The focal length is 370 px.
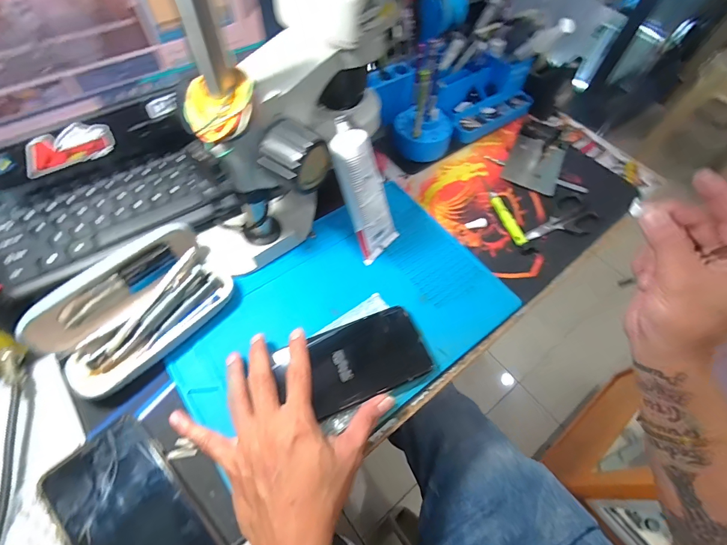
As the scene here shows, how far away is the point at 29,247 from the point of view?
35.0 centimetres

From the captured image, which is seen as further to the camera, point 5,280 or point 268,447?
point 5,280

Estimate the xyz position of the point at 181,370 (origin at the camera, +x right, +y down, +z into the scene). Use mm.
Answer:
(-174, 94, 351)

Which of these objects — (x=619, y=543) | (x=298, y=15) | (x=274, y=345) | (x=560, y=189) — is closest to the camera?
(x=298, y=15)

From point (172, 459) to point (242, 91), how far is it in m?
0.303

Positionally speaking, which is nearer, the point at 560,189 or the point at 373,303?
the point at 373,303

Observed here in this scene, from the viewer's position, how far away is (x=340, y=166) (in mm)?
353

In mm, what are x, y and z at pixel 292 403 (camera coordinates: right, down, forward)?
(-58, 108, 303)

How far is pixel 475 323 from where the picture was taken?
39.7 cm

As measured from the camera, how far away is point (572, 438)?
881mm

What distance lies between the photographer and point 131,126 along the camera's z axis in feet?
1.194

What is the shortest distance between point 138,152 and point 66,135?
3.30 inches

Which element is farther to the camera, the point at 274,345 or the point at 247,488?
the point at 274,345

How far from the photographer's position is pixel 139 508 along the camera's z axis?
286mm

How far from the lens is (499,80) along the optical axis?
0.542 meters

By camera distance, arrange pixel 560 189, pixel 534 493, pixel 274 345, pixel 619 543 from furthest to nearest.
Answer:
pixel 619 543, pixel 560 189, pixel 534 493, pixel 274 345

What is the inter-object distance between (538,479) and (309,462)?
339 millimetres

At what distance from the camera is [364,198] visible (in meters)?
0.378

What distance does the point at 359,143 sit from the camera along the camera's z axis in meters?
0.346

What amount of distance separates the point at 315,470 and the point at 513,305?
0.269m

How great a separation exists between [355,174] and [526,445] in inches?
42.60

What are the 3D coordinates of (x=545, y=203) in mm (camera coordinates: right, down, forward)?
(243, -92, 491)

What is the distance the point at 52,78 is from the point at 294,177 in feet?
0.729
